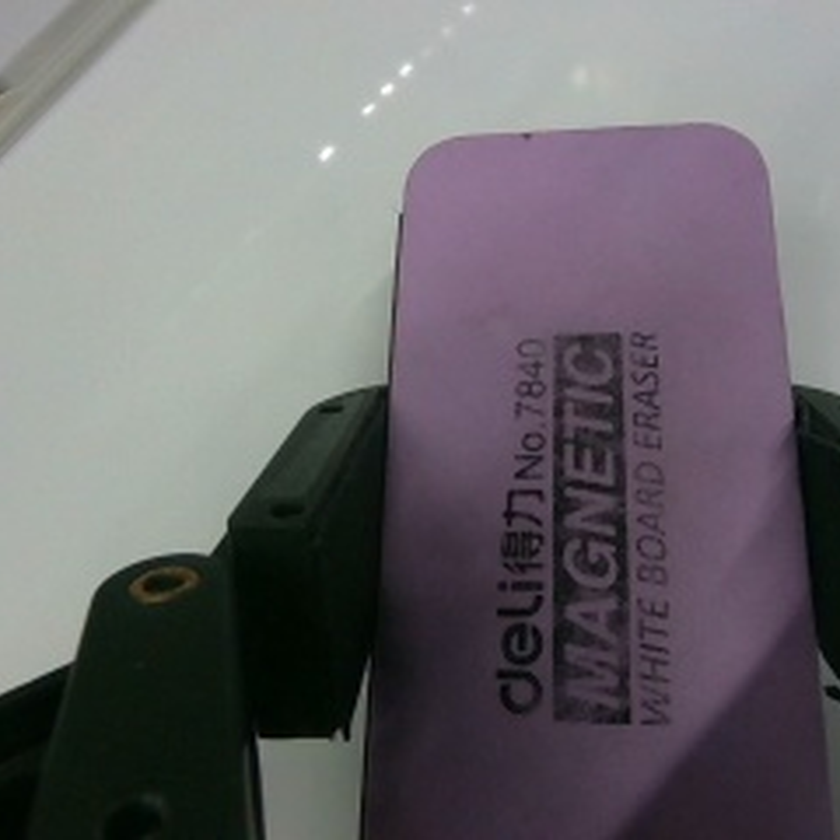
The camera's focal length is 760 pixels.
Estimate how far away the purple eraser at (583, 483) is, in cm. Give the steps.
Physical span ≈ 4.3 cm
Endpoints: (390, 483), (796, 483)
Apparent span = 796 − 390 = 406 px
Distance = focal length × physical span ÷ apparent span = 760 × 4.3 ÷ 406 = 8.0 cm
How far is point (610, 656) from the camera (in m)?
0.075
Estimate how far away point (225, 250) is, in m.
0.148
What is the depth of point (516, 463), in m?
0.082
